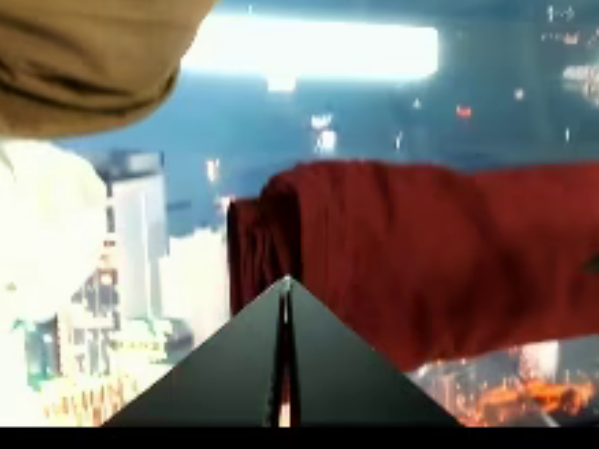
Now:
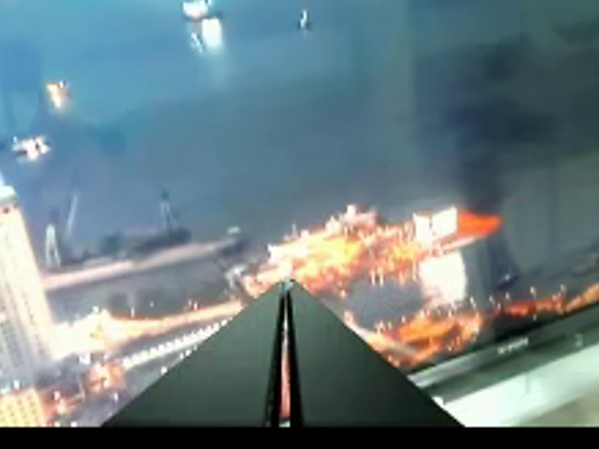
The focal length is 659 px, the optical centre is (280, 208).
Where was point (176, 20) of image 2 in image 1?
[306, 131]
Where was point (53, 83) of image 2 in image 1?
[208, 165]
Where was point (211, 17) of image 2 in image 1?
[332, 133]
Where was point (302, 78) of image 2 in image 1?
hidden
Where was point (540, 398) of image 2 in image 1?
out of view
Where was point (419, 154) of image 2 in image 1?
hidden
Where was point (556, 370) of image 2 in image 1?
out of view
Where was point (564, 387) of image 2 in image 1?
out of view
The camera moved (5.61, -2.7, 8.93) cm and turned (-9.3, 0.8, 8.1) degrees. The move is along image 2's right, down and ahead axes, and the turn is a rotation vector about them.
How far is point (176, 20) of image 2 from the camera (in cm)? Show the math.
Same point in image 1: (306, 131)
Lens distortion: small
With the camera's turn undone = (306, 131) rotated by (9.3, -0.8, -8.1) degrees = (278, 18)
Disparity in x = 278 − 176 = 102 px
Pixels from centre = 278 − 280 = -2 px
Depth = (focal length × move right − pixels from centre × move ahead) / disparity = (659 × 5.61 − (-2) × 8.93) / 102 = (3696.99 − (-17.86)) / 102 = 3714.85 / 102 = 36.4 cm
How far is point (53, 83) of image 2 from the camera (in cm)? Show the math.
Same point in image 1: (208, 165)
Lens distortion: small
With the camera's turn undone = (208, 165) rotated by (9.3, -0.8, -8.1) degrees = (184, 67)
Disparity in x = 184 − 53 = 131 px
Pixels from centre = 184 − 280 = -96 px
Depth = (focal length × move right − pixels from centre × move ahead) / disparity = (659 × 5.61 − (-96) × 8.93) / 131 = (3696.99 − (-857.28)) / 131 = 4554.27 / 131 = 34.8 cm
